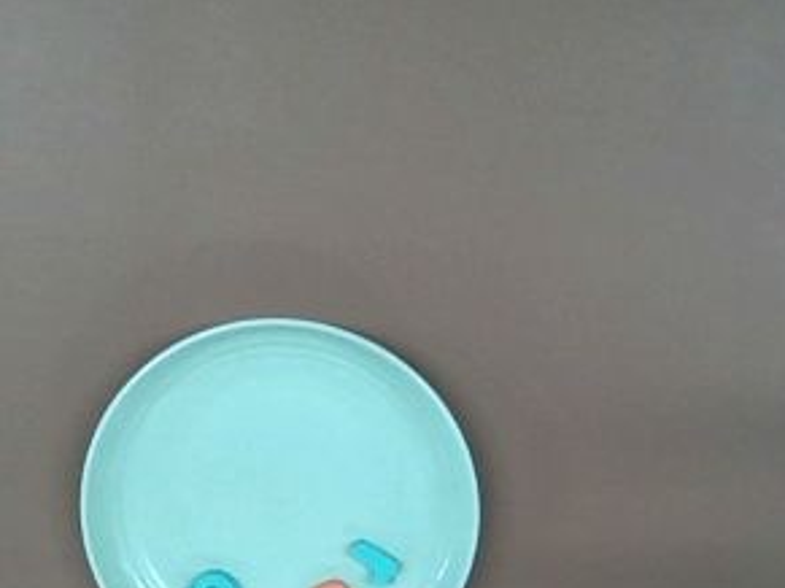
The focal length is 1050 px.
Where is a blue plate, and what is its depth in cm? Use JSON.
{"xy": [279, 494], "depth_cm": 53.6}
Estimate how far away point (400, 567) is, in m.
0.541
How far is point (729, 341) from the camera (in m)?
0.516
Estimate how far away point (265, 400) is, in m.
0.524
